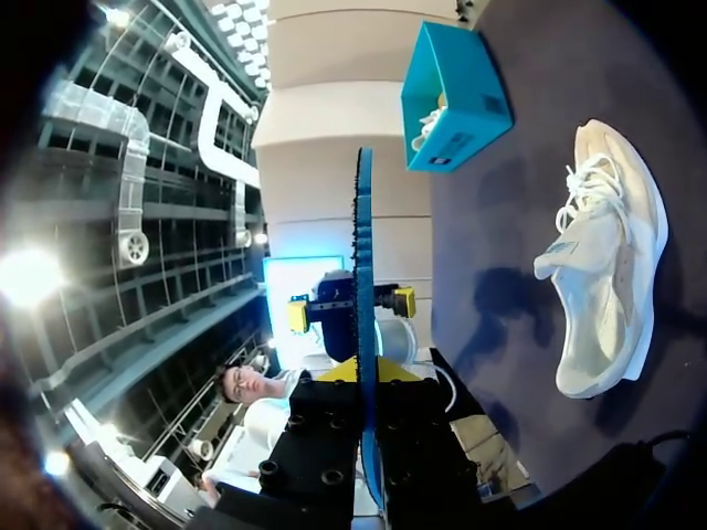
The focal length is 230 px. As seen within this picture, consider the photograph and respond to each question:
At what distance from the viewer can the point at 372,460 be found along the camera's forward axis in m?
0.084

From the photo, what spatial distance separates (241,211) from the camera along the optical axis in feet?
17.820

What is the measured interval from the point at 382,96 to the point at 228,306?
5.838 meters

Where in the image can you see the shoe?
[607, 281]

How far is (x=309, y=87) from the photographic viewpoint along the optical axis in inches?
61.68

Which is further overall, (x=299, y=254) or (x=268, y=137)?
(x=299, y=254)

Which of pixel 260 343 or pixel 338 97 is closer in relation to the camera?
pixel 338 97

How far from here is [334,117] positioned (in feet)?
4.915

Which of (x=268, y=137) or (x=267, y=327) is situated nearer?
(x=268, y=137)

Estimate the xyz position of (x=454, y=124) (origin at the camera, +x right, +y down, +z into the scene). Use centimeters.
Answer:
(16.1, -27.8, 35.3)

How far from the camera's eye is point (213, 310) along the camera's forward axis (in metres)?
4.835

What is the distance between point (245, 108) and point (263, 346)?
6.806 metres

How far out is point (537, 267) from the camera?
14.1 cm

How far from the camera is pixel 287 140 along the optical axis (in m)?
1.466

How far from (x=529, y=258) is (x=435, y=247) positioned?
0.553 metres

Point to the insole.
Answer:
(361, 288)

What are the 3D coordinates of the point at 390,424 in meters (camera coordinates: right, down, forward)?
(0.007, 0.051, 0.066)

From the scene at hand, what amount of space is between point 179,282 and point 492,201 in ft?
18.220

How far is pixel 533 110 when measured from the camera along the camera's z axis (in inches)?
9.67
